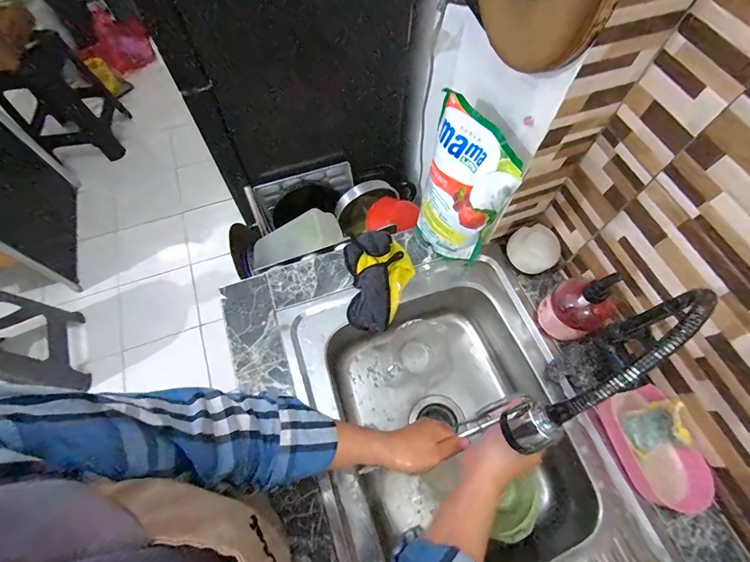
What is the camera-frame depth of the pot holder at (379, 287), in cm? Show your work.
Edges: (379, 230), (379, 332)
Actual span across the view ≈ 18.9 cm
Apparent span = 332 - 230 = 102 px
Focal length ≈ 350 px
Distance = focal length · actual span / apparent span = 350 · 18.9 / 102 = 64.9 cm
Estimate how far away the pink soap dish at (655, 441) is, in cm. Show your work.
Edges: (632, 390), (695, 515)
Actual span across the view ≈ 20.0 cm
Apparent span = √((695 - 632)² + (515 - 390)²) = 140 px
Distance = focal length · actual span / apparent span = 350 · 20.0 / 140 = 50.0 cm
